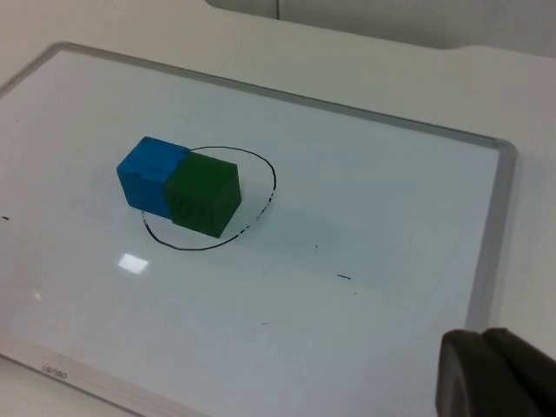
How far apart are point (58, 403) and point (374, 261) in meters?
0.266

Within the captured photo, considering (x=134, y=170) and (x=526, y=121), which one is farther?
(x=526, y=121)

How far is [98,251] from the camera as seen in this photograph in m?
0.464

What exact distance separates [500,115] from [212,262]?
362 millimetres

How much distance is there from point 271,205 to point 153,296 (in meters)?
0.139

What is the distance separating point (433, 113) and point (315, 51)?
18.1 cm

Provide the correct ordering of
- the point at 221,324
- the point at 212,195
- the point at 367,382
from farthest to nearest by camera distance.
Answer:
the point at 212,195, the point at 221,324, the point at 367,382

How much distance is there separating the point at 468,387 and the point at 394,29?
721 millimetres

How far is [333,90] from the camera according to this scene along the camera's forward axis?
24.51 inches

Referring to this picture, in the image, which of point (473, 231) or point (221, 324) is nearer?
point (221, 324)

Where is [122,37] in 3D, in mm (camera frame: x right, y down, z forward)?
(-204, -246, 707)

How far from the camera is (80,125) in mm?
577

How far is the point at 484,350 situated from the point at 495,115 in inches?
21.33

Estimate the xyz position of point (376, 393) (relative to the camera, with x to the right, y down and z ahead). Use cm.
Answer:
(7.0, 11.9, 37.4)

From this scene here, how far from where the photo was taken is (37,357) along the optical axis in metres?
0.400

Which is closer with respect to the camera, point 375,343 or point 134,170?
point 375,343

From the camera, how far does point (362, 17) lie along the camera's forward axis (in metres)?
0.744

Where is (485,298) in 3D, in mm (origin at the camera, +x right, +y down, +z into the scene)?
(166, 60, 425)

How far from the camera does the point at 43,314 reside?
1.388ft

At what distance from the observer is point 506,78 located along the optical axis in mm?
634

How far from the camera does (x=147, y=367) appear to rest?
391 millimetres

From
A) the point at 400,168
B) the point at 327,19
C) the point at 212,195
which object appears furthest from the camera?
the point at 327,19

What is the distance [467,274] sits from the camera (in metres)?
0.441
